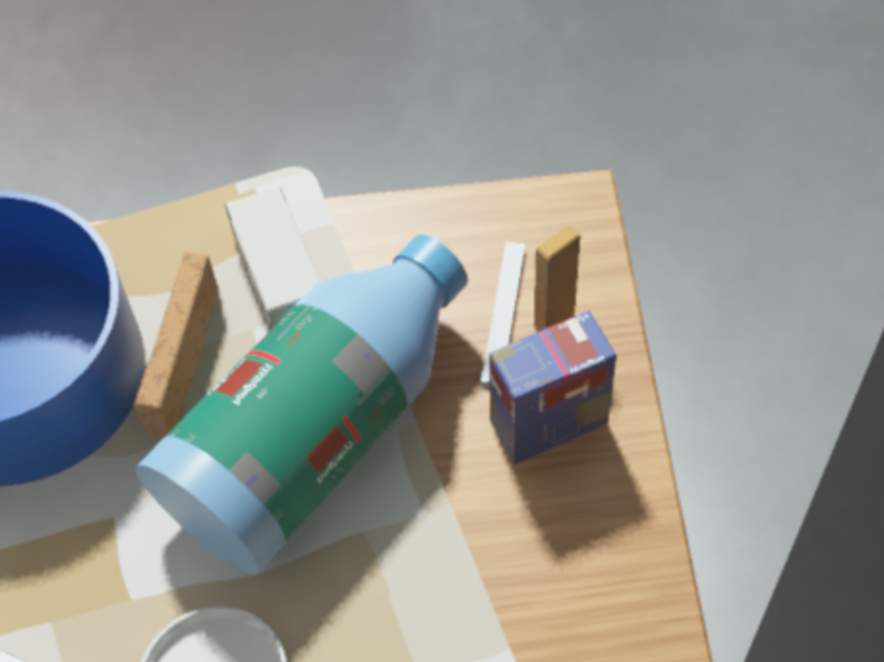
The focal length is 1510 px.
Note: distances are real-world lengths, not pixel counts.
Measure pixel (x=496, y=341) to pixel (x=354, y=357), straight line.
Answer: 8.7 centimetres
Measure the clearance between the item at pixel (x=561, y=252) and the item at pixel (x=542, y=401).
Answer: 2.6 centimetres
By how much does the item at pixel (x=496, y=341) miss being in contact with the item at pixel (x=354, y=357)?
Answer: 2.2 centimetres
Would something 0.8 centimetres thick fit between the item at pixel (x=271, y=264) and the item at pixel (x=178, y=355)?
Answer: yes
